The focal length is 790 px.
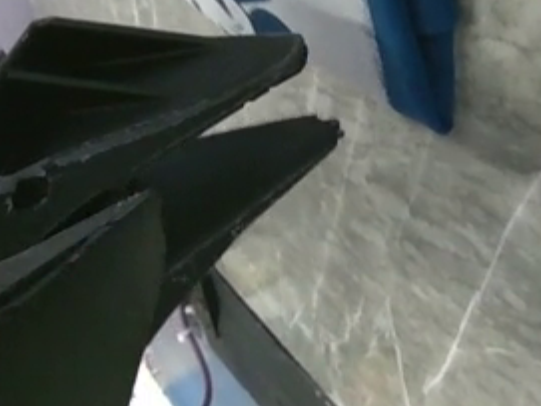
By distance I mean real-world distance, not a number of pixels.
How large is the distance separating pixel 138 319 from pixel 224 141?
0.119m

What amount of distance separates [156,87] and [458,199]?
0.103m

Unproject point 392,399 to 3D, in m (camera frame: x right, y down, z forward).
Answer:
(0.061, 0.096, 0.396)

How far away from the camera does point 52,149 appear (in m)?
0.217

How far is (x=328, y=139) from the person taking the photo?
0.789ft

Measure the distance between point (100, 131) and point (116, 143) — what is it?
0.039 ft

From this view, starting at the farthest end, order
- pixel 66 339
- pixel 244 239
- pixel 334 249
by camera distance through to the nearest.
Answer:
pixel 244 239, pixel 334 249, pixel 66 339

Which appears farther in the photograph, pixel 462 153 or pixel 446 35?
pixel 462 153

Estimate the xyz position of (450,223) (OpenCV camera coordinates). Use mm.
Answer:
(62, 7, 266)

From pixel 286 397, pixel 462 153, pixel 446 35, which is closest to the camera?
pixel 446 35

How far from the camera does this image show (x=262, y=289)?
1.698 feet

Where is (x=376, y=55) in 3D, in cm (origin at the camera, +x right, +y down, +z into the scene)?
(3.1, -4.4, 22.9)

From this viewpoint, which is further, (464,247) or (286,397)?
(286,397)

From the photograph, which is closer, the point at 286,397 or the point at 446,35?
the point at 446,35

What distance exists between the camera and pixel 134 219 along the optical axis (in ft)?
0.455

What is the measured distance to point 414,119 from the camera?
0.776ft

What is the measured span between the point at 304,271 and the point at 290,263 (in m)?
0.018

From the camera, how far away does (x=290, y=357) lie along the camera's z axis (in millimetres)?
529

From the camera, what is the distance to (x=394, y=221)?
0.304 metres

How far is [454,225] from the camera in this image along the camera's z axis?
10.42 inches

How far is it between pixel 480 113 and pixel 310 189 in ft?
0.492

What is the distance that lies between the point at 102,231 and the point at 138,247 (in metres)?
0.014

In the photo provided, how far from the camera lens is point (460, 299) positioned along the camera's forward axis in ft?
0.935
